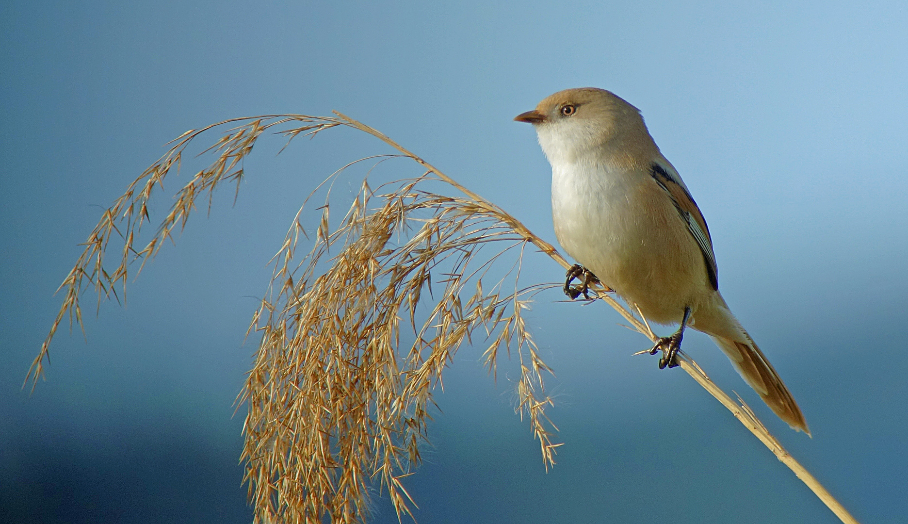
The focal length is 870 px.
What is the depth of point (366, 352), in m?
0.207
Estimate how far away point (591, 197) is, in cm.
23.5
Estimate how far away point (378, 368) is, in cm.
20.4
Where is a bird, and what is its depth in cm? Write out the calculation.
Pixel: (642, 232)
Edges: (546, 98), (808, 433)
Apparent size = sqrt((808 - 546)^2 + (433 - 98)^2) = 425 px
True size ≈ 12.0 cm
Depth = focal length * true size / apparent size = 870 * 12.0 / 425 = 24.6 cm
